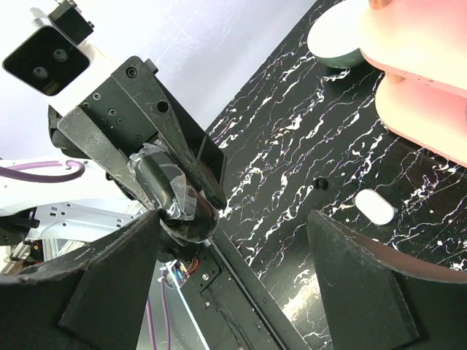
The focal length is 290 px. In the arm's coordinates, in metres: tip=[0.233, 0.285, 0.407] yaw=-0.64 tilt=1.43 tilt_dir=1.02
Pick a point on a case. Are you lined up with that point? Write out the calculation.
Case: pixel (374, 207)
Where the gripper would land if lowered straight down: (377, 300)
Gap right in the image: about 0.032 m
Gap up in the image: about 0.136 m
Image right, in the arm's axes = (cos(yaw), sin(yaw)) = (cos(-0.64), sin(-0.64)) = (0.802, -0.597)
Image up, in the arm's axes = (-sin(yaw), cos(yaw)) = (0.597, 0.802)
Move = gap right * image right + gap up * image up = 0.032 * (0.802, -0.597) + 0.136 * (0.597, 0.802) = (0.107, 0.090) m
Target = tip + move = (0.233, 0.285) + (0.107, 0.090) = (0.340, 0.375) m
Distance to move = sqrt(0.107^2 + 0.090^2) = 0.140 m
Lined up (within 0.02 m)? 0.140 >= 0.02, so no
